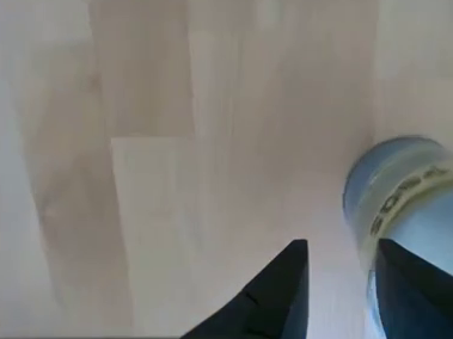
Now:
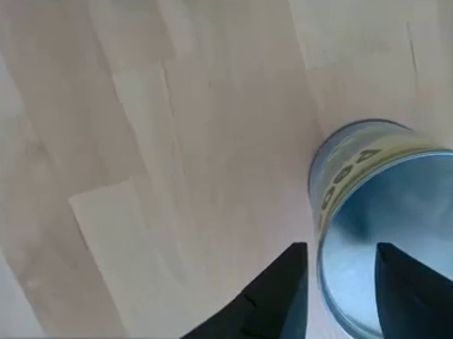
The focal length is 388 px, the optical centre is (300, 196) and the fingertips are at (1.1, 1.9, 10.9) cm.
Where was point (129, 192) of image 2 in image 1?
[171, 148]
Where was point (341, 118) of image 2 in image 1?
[392, 130]
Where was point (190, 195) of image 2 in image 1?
[228, 166]
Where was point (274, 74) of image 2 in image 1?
[342, 71]
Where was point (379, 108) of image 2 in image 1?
[430, 127]
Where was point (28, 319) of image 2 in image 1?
[37, 252]
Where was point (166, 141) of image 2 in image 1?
[221, 108]
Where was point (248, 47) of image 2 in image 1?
[325, 39]
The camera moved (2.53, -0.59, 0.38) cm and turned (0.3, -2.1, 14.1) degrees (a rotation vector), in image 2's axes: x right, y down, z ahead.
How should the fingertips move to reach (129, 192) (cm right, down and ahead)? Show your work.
Match in image 1: (171, 148)
Lens distortion: small
Corrected for the turn = (171, 148) rotated by (-0.3, 2.1, -14.1) degrees = (179, 181)
Parallax in x = 179 − 129 = 50 px
Pixels from centre = 179 − 300 = -121 px
Depth = (focal length × move right − pixels from centre × move ahead) / parallax = (388 × 2.53 − (-121) × 0.38) / 50 = (981.64 − (-45.98)) / 50 = 1027.62 / 50 = 20.6 cm
Right of the camera = (x − centre x) × depth / focal length = (129 − 300) × 20.6 / 388 = -9.1 cm
Down from the camera = (y − centre y) × depth / focal length = (192 − 196) × 20.6 / 388 = -0.2 cm
From the fingertips = (right, down, depth) − fingertips = (-9.1, -0.2, 20.6) − (1.1, 1.9, 10.9) = (-10.2, -2.1, 9.7) cm
Would closing now pinch that exact spot? no
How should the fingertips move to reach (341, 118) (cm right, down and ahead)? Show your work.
Match in image 1: (392, 130)
Lens distortion: small
Corrected for the turn = (392, 130) rotated by (-0.3, 2.1, -14.1) degrees = (388, 109)
Parallax in x = 388 − 341 = 47 px
Pixels from centre = 388 − 300 = 88 px
Depth = (focal length × move right − pixels from centre × move ahead) / parallax = (388 × 2.53 − 88 × 0.38) / 47 = (981.64 − 33.44) / 47 = 948.2 / 47 = 20.2 cm
Right of the camera = (x − centre x) × depth / focal length = (341 − 300) × 20.2 / 388 = 2.1 cm
Down from the camera = (y − centre y) × depth / focal length = (118 − 196) × 20.2 / 388 = -4.1 cm
From the fingertips = (right, down, depth) − fingertips = (2.1, -4.1, 20.2) − (1.1, 1.9, 10.9) = (1.0, -6.0, 9.3) cm
Would closing now pinch that exact spot? no
